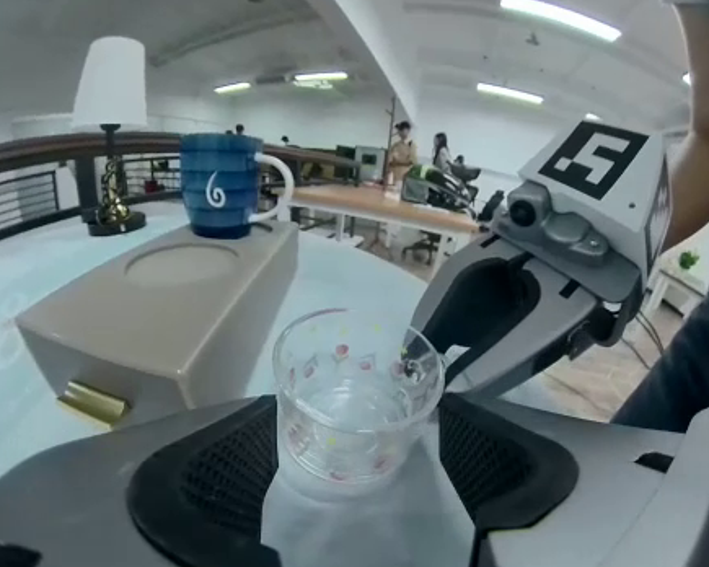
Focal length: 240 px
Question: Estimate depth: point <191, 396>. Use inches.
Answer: Approximately 3.1 in

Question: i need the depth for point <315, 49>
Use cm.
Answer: Approximately 346.4 cm

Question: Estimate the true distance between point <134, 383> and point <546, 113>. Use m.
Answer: Approximately 6.694 m

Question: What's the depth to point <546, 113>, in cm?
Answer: Approximately 380.4 cm

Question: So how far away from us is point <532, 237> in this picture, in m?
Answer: Approximately 0.131 m

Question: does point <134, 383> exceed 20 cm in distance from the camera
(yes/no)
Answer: No

